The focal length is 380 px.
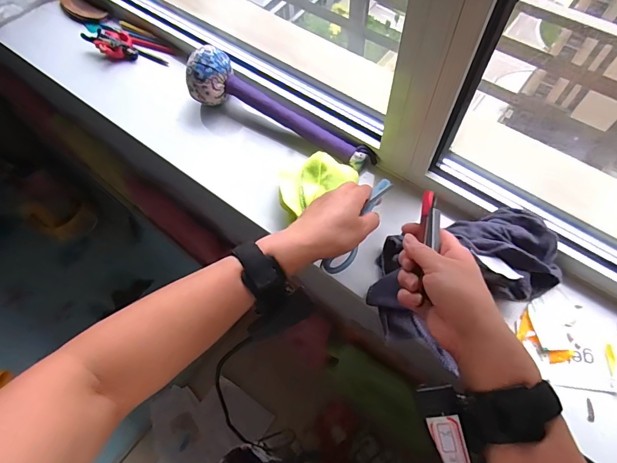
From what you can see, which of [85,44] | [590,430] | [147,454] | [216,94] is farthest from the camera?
[147,454]

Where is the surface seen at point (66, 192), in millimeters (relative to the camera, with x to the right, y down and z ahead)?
(-954, -154, 1505)

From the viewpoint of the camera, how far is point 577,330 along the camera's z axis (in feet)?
1.48

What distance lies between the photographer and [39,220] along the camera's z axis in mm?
1493

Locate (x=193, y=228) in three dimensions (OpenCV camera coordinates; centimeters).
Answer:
(-34.8, -0.8, 115.9)

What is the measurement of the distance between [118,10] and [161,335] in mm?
723

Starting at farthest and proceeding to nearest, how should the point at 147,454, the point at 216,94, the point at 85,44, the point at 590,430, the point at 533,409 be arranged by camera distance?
1. the point at 147,454
2. the point at 85,44
3. the point at 216,94
4. the point at 590,430
5. the point at 533,409

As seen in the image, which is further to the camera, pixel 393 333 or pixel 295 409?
pixel 295 409

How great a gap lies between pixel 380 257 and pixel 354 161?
14.8 cm

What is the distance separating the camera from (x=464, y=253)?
0.37 meters

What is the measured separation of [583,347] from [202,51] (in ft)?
2.10

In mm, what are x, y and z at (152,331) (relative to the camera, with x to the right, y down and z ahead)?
(-126, 81, 309)

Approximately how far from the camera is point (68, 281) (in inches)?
61.91

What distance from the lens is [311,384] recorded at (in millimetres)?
1290

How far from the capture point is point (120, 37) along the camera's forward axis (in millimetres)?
696

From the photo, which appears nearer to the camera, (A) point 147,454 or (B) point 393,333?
(B) point 393,333

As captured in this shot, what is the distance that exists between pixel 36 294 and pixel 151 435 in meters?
0.76

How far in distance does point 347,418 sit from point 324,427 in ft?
0.27

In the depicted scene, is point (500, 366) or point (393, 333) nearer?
point (500, 366)

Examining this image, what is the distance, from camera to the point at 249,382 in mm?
1313

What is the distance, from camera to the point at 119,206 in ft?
5.05

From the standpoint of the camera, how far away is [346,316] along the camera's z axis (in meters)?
0.87

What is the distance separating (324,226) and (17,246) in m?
1.61
